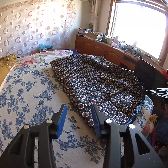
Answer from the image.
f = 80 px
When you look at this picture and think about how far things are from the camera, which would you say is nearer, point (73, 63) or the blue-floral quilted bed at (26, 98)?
The blue-floral quilted bed at (26, 98) is the nearer one.

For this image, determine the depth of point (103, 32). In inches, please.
It's about 66.2 inches away.

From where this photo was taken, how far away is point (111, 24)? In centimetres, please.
Roughly 146.2 centimetres.

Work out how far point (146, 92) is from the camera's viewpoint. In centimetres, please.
It's 23.9 centimetres away.

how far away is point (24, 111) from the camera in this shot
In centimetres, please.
I'd say 14.8 centimetres.

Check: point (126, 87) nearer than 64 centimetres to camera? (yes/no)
yes

